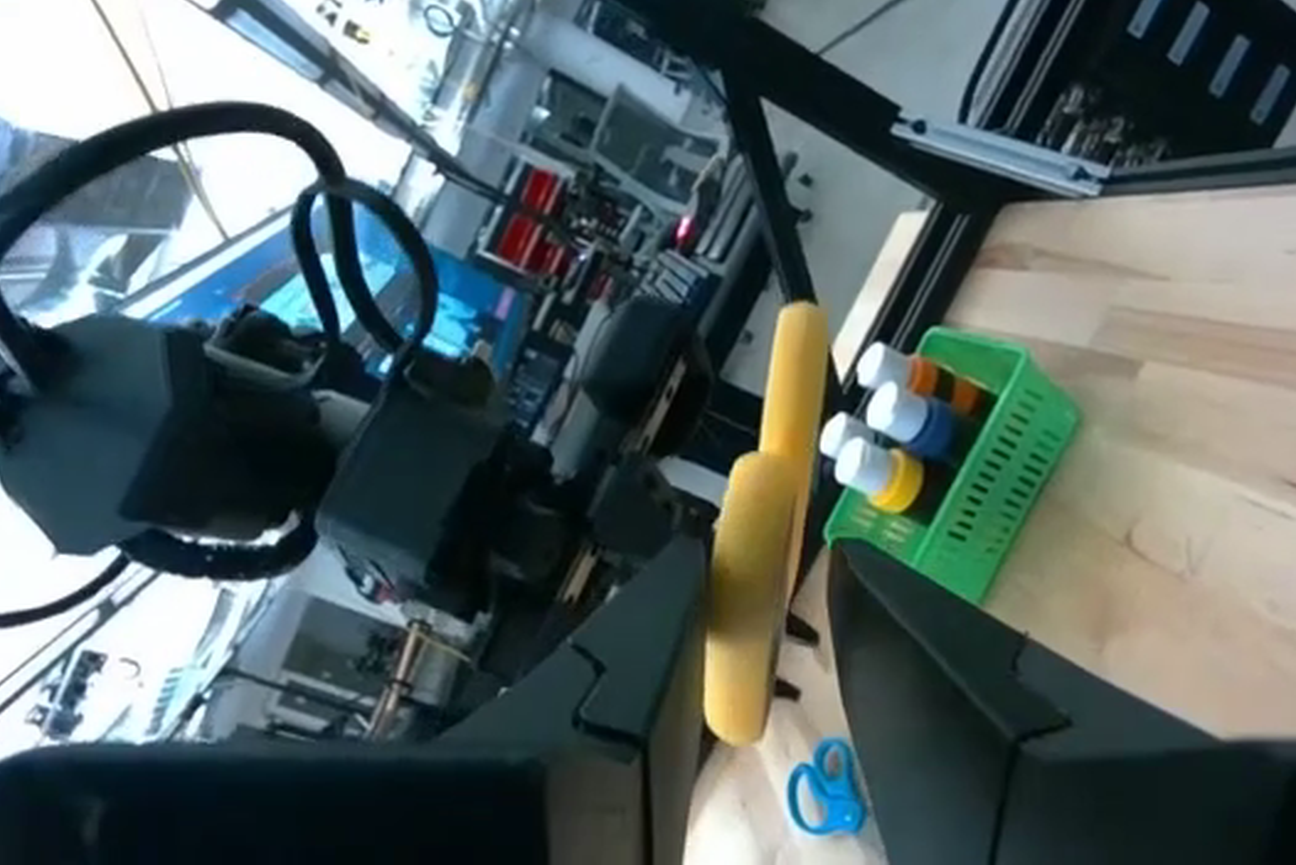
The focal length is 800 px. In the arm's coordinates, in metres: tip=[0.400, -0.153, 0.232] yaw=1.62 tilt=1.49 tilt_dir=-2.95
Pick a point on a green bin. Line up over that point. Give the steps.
Green bin: pixel (954, 548)
Spot straight below the gripper: right of the picture
Offset right in the picture: about -0.109 m
Offset up in the picture: about 0.255 m
Picture right, in the arm's axes = (cos(yaw), sin(yaw)) = (cos(1.62), sin(1.62)) = (-0.049, 0.999)
Picture up, in the arm's axes = (-sin(yaw), cos(yaw)) = (-0.999, -0.049)
Move = offset right * picture right + offset up * picture up = -0.109 * (-0.049, 0.999) + 0.255 * (-0.999, -0.049) = (-0.249, -0.121) m
Target = tip + move = (0.400, -0.153) + (-0.249, -0.121) = (0.151, -0.274) m
Distance to move = sqrt((-0.249)^2 + (-0.121)^2) = 0.277 m
Lined up already (within 0.02 m)? 0.277 >= 0.02, so no
